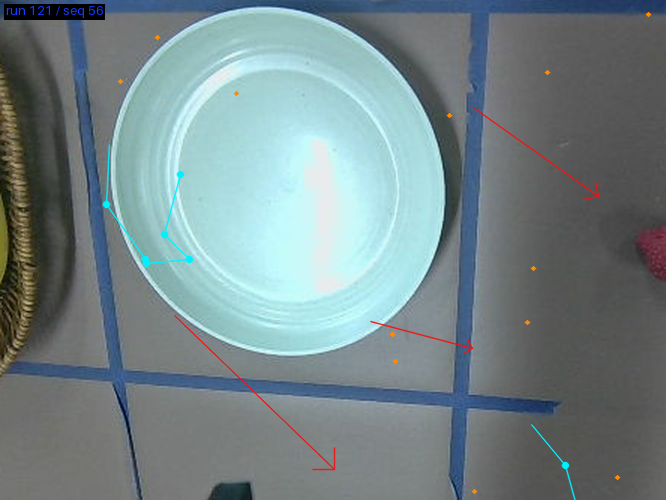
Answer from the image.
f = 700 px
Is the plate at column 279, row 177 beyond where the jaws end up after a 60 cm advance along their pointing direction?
No.
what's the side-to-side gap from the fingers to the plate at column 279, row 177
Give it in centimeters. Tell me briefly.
Best guess: 9.6 cm to the left.
